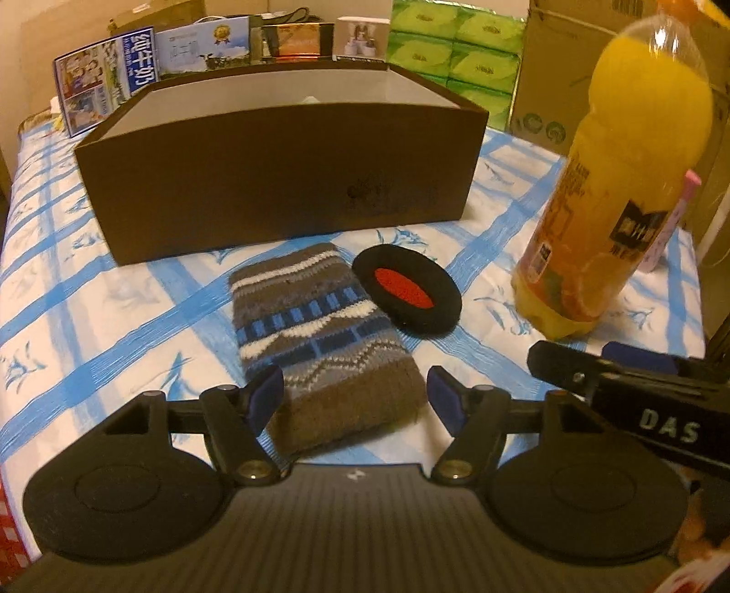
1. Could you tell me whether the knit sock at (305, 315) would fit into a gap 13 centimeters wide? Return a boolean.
True
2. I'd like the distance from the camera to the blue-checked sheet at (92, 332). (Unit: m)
0.202 meters.
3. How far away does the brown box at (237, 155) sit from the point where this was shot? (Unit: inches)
8.7 inches.
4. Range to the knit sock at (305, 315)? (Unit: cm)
20.8 centimeters.
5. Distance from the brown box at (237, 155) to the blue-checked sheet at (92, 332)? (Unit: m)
0.176 meters.
